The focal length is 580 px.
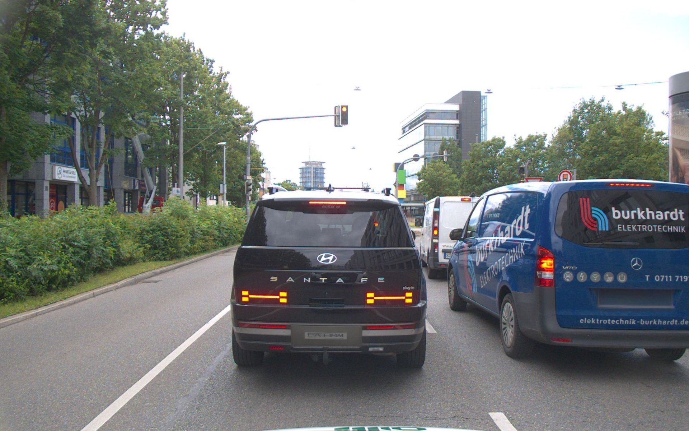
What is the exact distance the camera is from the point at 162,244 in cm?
1710

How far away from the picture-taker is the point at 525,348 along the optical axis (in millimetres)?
6196

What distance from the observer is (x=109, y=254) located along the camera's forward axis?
45.2 ft

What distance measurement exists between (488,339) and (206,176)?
46.0m

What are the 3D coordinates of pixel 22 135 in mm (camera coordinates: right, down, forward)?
(-10802, -2397, 19082)

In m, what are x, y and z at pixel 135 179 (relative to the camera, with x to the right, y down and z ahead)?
(-16.61, -2.43, 44.92)

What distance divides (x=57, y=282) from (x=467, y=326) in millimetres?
8043

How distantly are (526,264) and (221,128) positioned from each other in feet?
140

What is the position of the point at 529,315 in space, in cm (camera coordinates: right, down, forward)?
(185, 101, 597)

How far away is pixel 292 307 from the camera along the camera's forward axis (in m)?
4.84

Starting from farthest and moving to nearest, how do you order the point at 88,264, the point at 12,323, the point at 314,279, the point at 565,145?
the point at 565,145 → the point at 88,264 → the point at 12,323 → the point at 314,279

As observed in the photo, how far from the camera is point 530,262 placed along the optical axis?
5.89 m

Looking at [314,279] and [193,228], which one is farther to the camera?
[193,228]

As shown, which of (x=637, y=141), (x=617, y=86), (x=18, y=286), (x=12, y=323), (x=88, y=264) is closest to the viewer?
(x=12, y=323)

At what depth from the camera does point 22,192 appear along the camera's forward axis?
37778 mm

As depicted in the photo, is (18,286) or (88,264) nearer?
(18,286)

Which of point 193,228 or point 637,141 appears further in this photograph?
point 637,141

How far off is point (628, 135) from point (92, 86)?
123 ft

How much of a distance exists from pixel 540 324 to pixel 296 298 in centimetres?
244

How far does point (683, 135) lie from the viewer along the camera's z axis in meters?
13.9

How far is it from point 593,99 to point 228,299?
60.7 metres

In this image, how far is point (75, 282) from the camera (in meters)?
12.4

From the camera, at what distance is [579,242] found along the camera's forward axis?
547cm
